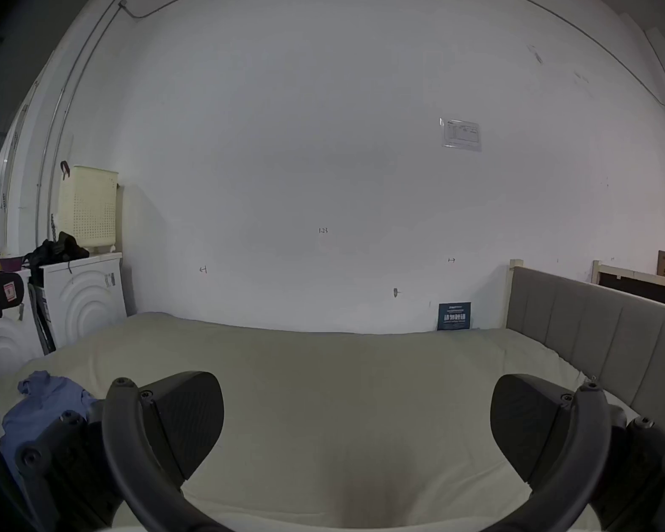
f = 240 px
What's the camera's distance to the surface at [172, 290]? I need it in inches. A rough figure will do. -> 48 in
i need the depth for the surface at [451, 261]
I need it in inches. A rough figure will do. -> 42 in
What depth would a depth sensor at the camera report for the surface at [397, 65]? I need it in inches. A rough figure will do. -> 37 in
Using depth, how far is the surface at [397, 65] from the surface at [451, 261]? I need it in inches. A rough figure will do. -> 42 in
